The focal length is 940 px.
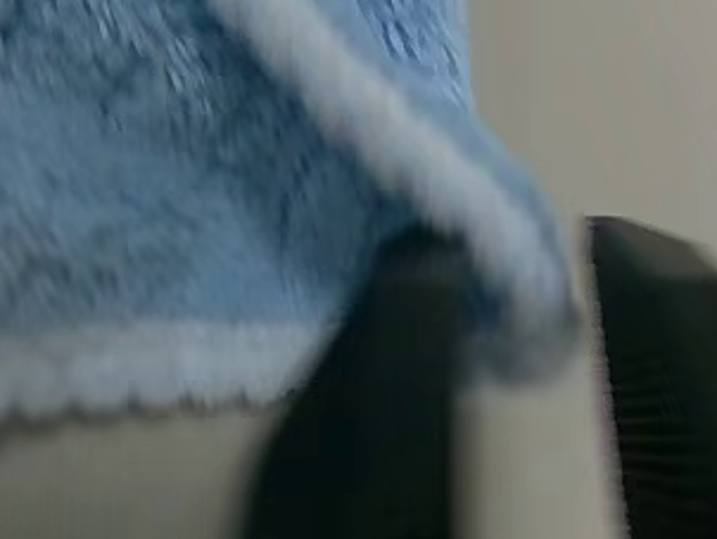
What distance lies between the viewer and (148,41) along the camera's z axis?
0.288 feet

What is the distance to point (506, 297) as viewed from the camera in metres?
0.091

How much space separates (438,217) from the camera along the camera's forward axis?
87mm

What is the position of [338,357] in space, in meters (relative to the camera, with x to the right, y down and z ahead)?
(-0.001, 0.007, 0.075)

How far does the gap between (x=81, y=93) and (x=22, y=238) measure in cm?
1.4

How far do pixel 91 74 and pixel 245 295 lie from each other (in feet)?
0.085

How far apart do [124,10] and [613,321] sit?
53 mm

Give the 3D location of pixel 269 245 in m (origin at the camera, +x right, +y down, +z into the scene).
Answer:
(-0.009, -0.003, 0.095)

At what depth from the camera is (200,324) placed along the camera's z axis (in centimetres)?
9.2

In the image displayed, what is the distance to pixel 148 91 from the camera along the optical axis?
8.9 cm

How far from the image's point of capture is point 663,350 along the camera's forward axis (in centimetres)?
7.4

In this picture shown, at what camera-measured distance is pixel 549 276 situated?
0.303 ft

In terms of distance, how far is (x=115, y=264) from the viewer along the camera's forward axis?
0.285ft

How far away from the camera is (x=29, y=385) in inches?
3.34

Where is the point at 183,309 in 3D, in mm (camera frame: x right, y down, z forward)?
(-16, 4, 92)
